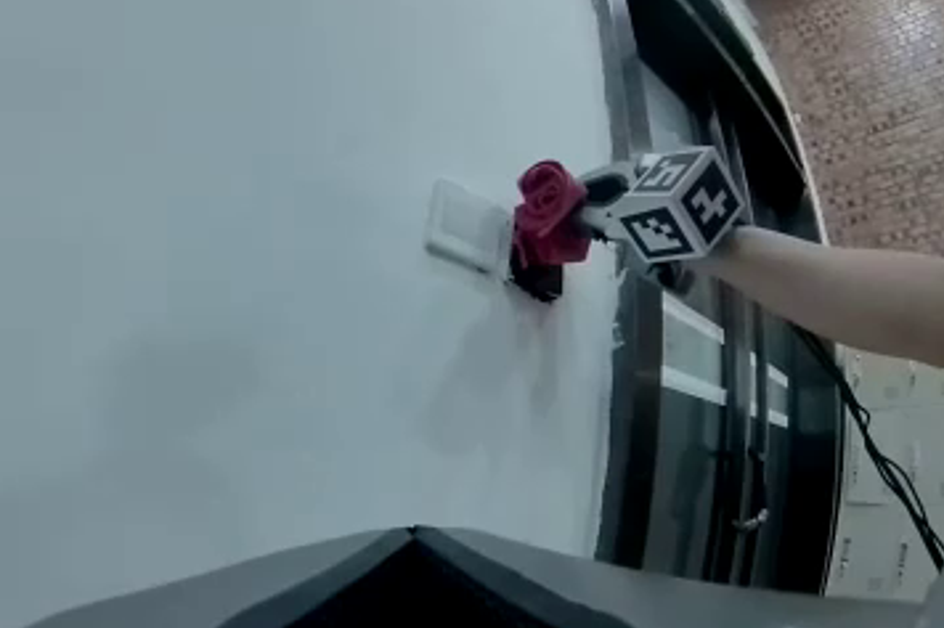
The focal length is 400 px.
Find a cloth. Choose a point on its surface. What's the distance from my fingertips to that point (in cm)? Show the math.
Where the fingertips would meet: pixel (453, 494), depth ≈ 11.0 cm
Cloth: pixel (547, 239), depth ≈ 41.6 cm
Forward = object depth - fingertip depth = 41.6 - 11.0 = 30.6 cm
Right of the fingertips ≈ 12.2 cm
Down from the fingertips ≈ -13.0 cm
Total distance = √(forward² + right² + down²) = √(30.6² + 12.2² + (-13.0)²) = 35.4 cm
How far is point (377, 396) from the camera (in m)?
0.34
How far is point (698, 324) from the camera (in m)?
1.02
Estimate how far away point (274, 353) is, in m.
0.30
